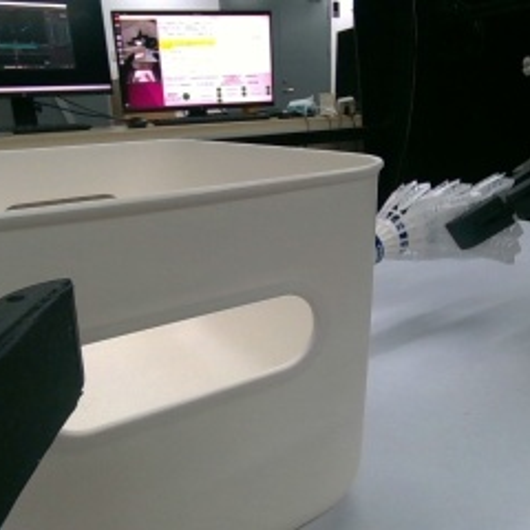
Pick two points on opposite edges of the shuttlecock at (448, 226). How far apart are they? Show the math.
Actual span ≈ 5.5 cm
Edges: (448, 182), (448, 257)
Apparent span = 257 - 182 = 75 px
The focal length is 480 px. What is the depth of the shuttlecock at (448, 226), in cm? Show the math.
Distance = focal length × actual span / apparent span = 480 × 5.5 / 75 = 35.2 cm
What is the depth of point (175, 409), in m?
0.144
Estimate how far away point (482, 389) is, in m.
0.290
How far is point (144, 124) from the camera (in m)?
1.748
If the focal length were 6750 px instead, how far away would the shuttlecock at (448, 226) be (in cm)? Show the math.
Distance = focal length × actual span / apparent span = 6750 × 5.5 / 75 = 495.0 cm
